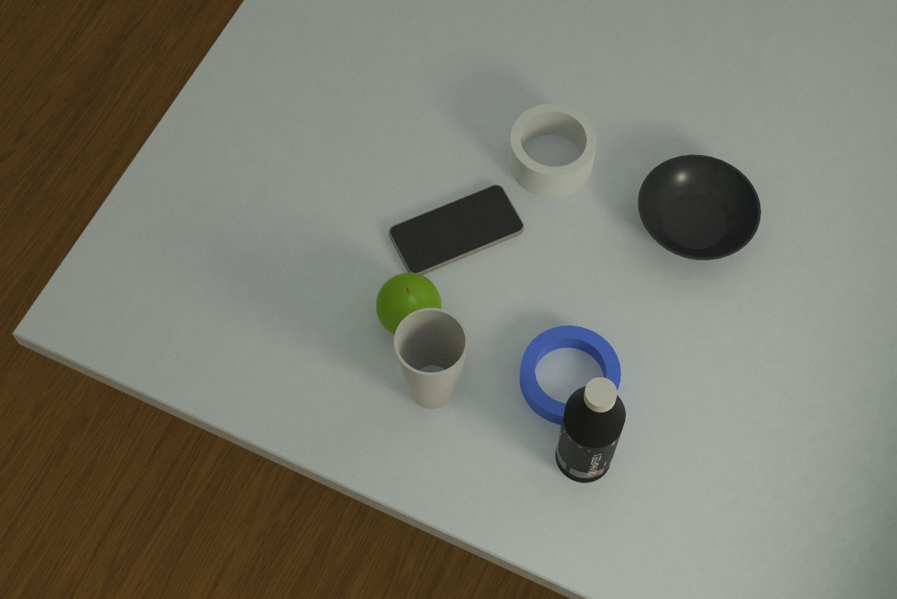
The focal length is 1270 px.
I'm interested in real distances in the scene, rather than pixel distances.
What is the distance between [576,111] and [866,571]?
23.39 inches

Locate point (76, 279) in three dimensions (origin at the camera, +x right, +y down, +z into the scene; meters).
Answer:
(-0.417, -0.022, 1.426)

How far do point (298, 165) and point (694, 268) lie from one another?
473 mm

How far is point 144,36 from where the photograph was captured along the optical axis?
2427mm

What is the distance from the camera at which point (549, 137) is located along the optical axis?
4.967ft

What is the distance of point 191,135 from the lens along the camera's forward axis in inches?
59.62

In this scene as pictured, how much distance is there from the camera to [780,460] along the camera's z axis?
4.365 ft

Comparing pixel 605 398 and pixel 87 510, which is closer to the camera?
pixel 605 398

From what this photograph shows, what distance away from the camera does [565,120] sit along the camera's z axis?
1.482 m

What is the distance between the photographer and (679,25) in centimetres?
159.1

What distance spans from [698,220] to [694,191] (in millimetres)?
39

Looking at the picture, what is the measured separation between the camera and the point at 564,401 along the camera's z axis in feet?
4.463

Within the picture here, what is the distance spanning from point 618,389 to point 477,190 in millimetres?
291

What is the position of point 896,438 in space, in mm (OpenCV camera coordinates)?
(472, 147, 1342)

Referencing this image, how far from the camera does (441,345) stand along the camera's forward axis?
1335mm

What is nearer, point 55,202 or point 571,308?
point 571,308

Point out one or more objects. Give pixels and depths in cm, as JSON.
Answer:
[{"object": "cup", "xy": [431, 352], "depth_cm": 135.1}]
